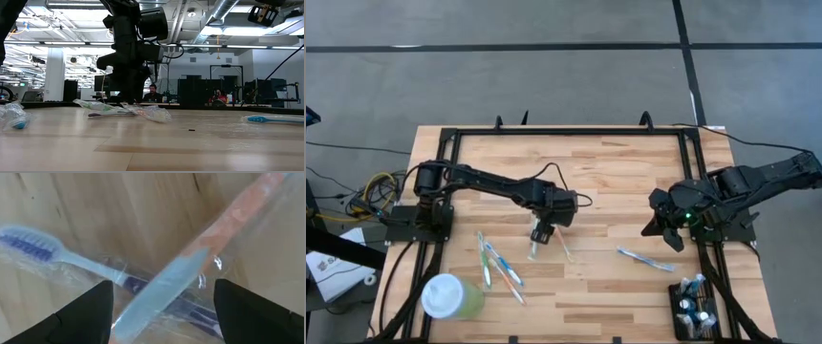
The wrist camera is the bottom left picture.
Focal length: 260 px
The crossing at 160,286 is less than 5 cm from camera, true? nope
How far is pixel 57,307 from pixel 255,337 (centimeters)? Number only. 10.4
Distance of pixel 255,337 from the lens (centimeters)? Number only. 7.8
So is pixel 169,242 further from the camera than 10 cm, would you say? yep
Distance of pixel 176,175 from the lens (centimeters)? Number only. 12.8
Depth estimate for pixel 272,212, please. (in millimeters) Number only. 131
